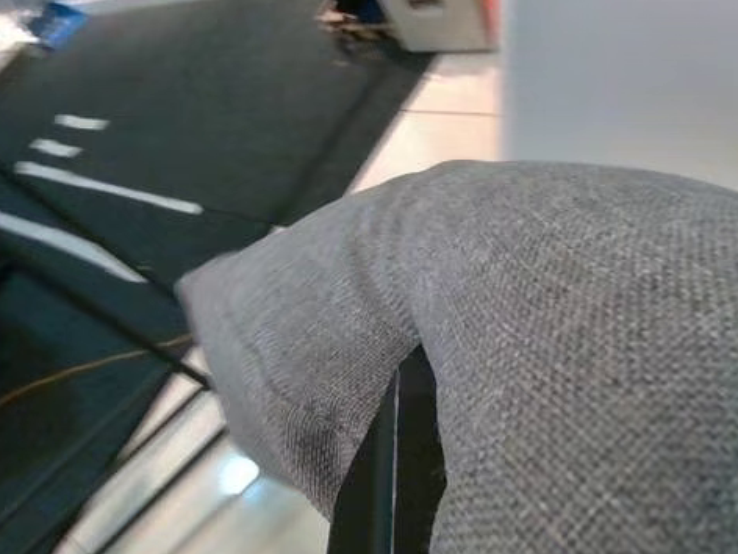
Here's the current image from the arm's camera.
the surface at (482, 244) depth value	8.2 centimeters
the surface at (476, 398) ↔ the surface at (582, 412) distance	1.2 centimeters
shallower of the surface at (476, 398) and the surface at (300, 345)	the surface at (476, 398)
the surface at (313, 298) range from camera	12.4 centimeters
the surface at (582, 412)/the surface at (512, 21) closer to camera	the surface at (582, 412)
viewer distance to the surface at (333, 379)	11.4 centimeters
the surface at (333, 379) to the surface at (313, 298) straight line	1.8 centimeters
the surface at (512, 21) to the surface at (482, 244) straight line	39.7 centimeters
